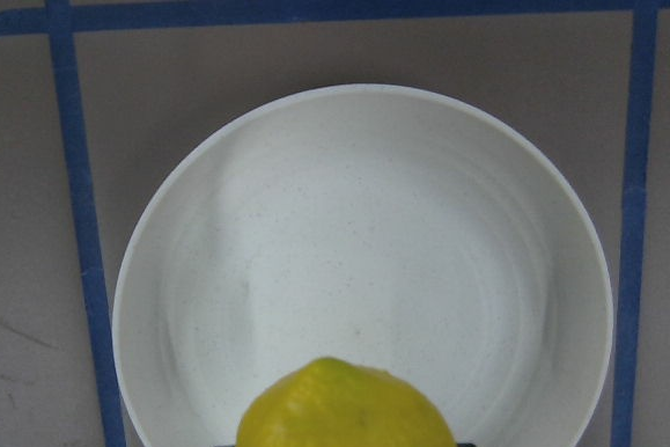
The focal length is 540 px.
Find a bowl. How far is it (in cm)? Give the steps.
Pixel: (381, 226)
Edges: (116, 291), (610, 291)
Size in the image = 610 − 116 = 494 px
Physical size ≈ 19.1 cm
Distance from the camera = focal length × physical size ÷ size in the image = 540 × 19.1 ÷ 494 = 20.9 cm
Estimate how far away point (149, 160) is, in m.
0.225
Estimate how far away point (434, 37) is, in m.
0.214
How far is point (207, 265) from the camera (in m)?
0.229
